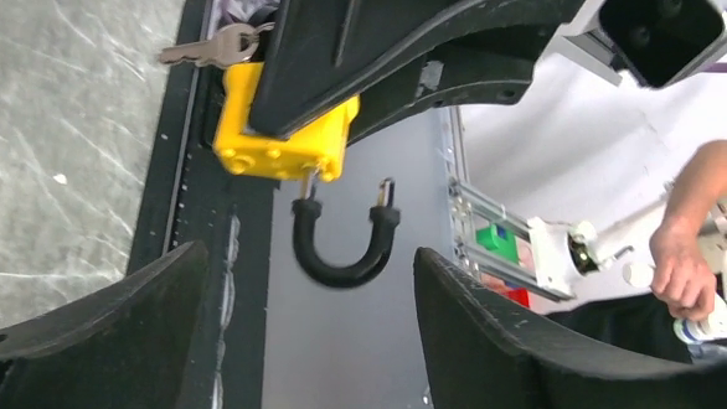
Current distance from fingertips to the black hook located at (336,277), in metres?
0.012 m.

